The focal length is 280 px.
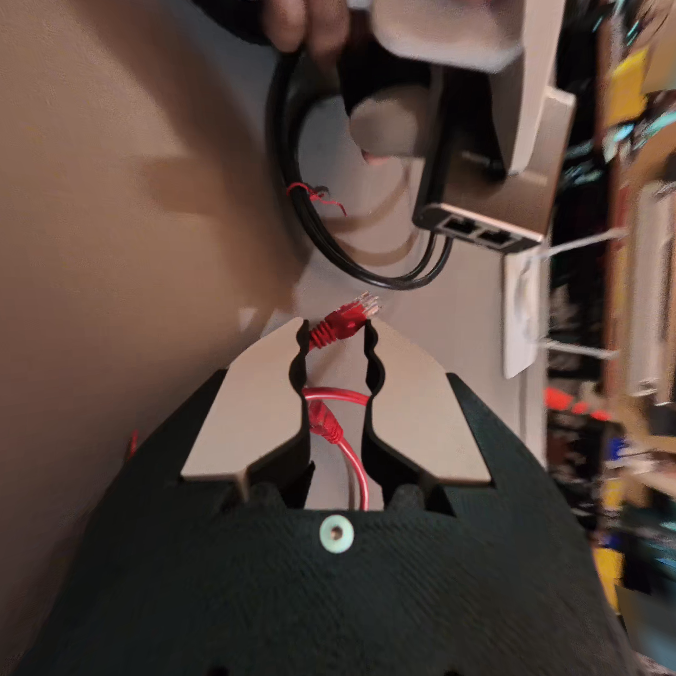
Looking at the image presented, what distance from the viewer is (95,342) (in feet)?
0.330

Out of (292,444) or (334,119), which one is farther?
(334,119)

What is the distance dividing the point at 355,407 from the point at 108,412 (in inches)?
5.30

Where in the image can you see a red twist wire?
(314, 194)

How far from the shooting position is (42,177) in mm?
90

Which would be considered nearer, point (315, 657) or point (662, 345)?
point (315, 657)

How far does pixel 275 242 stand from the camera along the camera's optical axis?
0.148 metres

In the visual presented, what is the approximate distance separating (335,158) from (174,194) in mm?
102

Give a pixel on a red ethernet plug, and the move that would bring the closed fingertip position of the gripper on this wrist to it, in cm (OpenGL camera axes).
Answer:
(344, 321), offset (0.3, 0.1, 0.9)

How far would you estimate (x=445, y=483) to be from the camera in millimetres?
63

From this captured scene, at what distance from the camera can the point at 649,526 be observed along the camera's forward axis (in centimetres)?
294.4

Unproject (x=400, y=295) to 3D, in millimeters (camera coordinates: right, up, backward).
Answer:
(50, 34, -228)

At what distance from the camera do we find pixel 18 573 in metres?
0.089

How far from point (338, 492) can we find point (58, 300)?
0.571 feet

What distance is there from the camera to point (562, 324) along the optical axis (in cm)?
395.3

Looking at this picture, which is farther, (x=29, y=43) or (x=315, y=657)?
(x=29, y=43)

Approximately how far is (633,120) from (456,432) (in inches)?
95.55

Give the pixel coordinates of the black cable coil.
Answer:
(329, 249)

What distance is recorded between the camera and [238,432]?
0.240ft

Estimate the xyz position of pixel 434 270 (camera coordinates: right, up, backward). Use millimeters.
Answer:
(67, 47, -196)

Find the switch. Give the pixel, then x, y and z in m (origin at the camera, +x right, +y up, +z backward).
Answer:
(475, 226), at (0.056, 0.045, -0.115)
